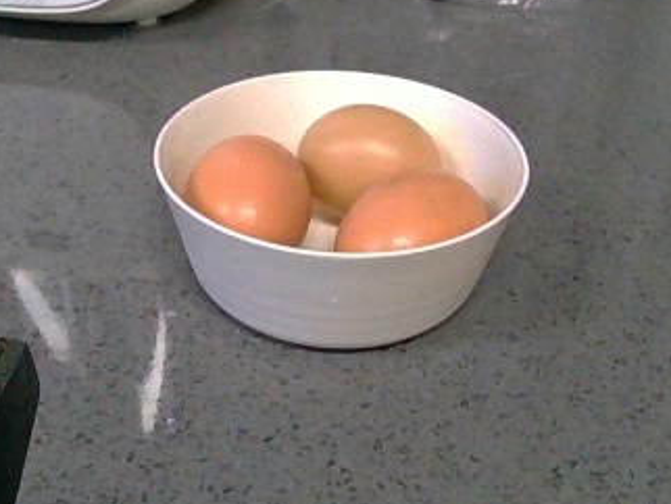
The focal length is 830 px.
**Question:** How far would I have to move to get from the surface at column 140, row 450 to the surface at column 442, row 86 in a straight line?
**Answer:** 26 centimetres

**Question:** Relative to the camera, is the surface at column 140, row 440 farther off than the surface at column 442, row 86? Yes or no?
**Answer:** No

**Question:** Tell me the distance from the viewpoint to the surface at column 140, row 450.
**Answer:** 22 centimetres

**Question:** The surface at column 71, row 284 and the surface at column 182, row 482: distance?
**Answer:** 9 centimetres

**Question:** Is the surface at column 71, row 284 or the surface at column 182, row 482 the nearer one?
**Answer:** The surface at column 182, row 482

